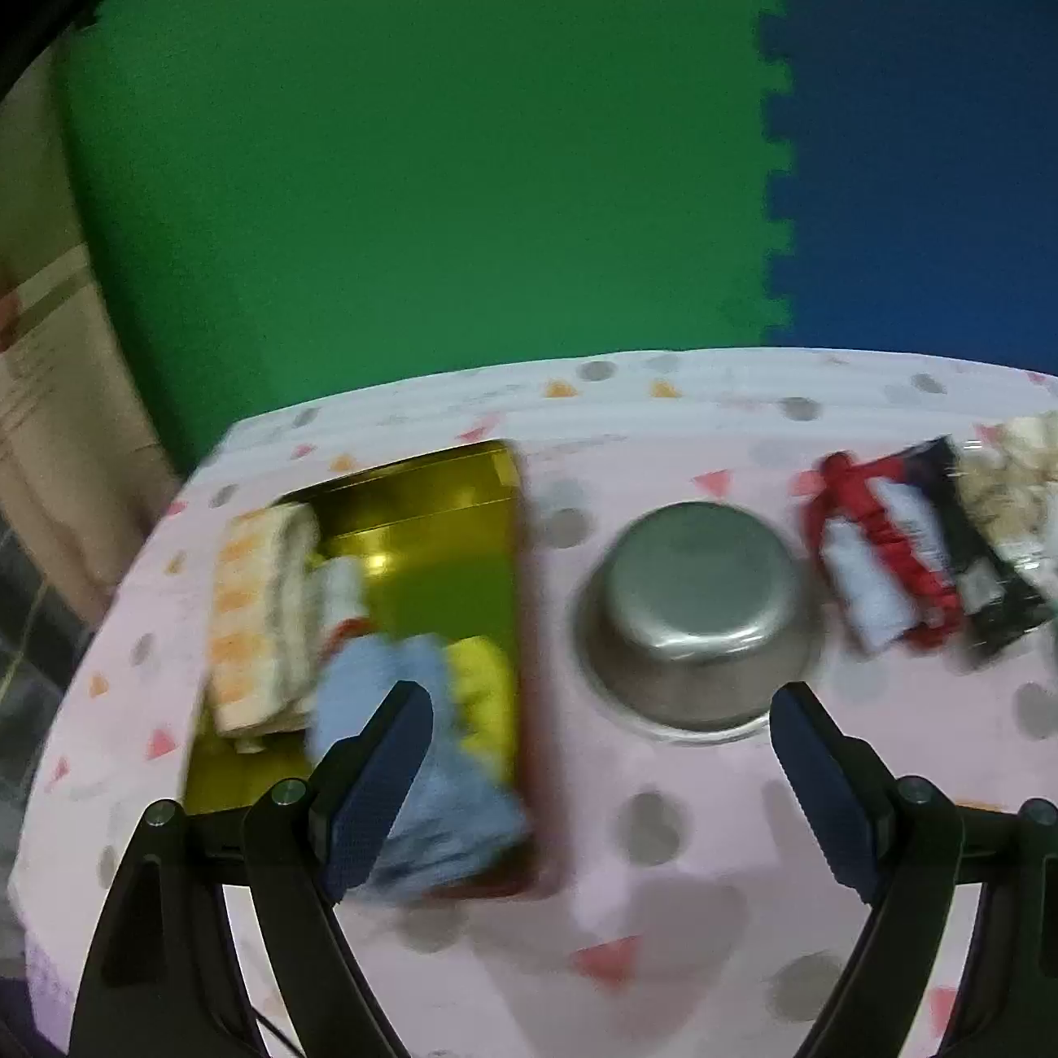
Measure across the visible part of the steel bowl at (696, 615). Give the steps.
Real span ≈ 10.9 cm
Edge pixels: (626, 721), (769, 527)
Span in pixels = sqrt((769 - 626)^2 + (721 - 527)^2) = 241 px
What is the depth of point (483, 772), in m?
0.153
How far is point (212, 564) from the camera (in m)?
0.322
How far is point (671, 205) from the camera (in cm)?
33.5
